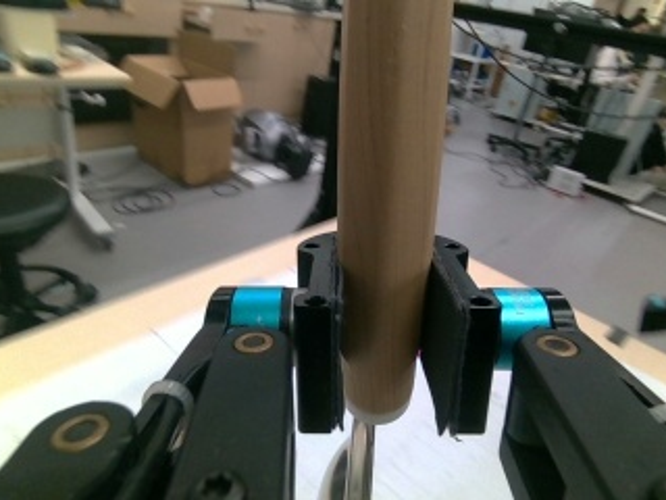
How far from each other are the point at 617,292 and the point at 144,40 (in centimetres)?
262.5

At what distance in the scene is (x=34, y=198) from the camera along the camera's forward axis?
1.07 m

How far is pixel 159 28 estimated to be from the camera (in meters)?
2.38

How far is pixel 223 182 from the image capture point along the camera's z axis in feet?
7.74

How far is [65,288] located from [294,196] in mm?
1210

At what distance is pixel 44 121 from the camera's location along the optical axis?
1.72m

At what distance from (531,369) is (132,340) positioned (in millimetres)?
459

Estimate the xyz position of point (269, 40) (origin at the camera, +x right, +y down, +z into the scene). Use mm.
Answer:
(-393, -1298, 2781)

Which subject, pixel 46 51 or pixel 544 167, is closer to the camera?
pixel 46 51

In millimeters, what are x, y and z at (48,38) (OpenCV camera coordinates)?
(-872, -649, 1369)

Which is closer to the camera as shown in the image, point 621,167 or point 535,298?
point 535,298

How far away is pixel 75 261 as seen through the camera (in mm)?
1568

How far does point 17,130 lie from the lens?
1668 mm

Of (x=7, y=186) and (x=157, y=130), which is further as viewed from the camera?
(x=157, y=130)

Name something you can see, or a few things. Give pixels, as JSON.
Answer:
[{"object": "thin metal shank", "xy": [363, 461]}]

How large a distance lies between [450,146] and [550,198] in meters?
1.00

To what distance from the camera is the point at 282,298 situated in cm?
8.7

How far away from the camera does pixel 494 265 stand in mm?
2031
